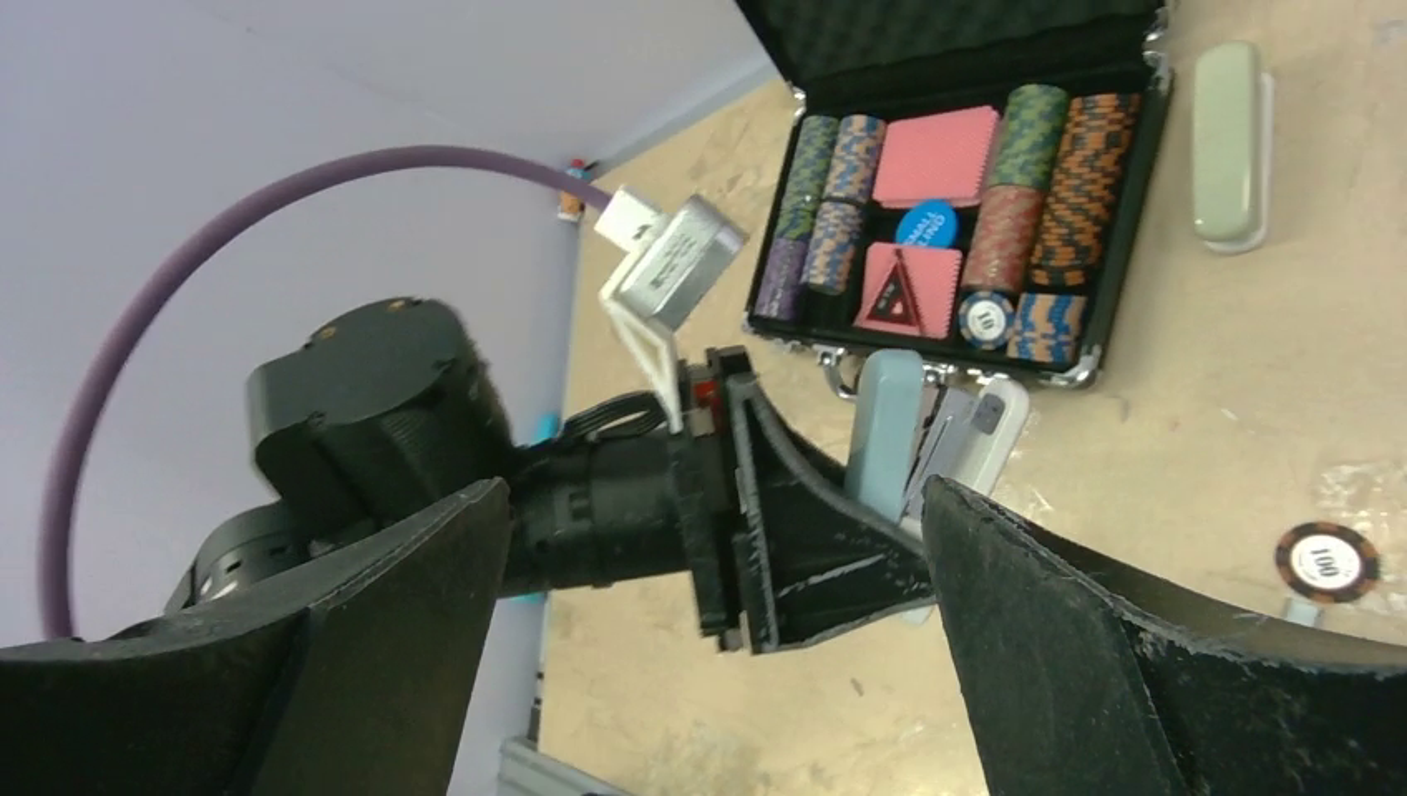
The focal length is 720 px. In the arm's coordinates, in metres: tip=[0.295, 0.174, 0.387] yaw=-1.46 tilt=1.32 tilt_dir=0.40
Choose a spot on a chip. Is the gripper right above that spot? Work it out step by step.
Chip: at (1326, 556)
Going straight down, the gripper lands at: (1214, 630)
Gap right in the image ≈ 0.056 m
Gap up in the image ≈ 0.032 m
Image right, in the arm's axes = (cos(yaw), sin(yaw)) = (cos(-1.46), sin(-1.46)) = (0.111, -0.994)
Image up, in the arm's axes = (-sin(yaw), cos(yaw)) = (0.994, 0.111)
Move = gap right * image right + gap up * image up = 0.056 * (0.111, -0.994) + 0.032 * (0.994, 0.111) = (0.038, -0.052) m
Target = tip + move = (0.295, 0.174) + (0.038, -0.052) = (0.333, 0.122) m
Distance to move = sqrt(0.038^2 + (-0.052)^2) = 0.064 m
Lined up (within 0.02 m)? 0.064 >= 0.02, so no
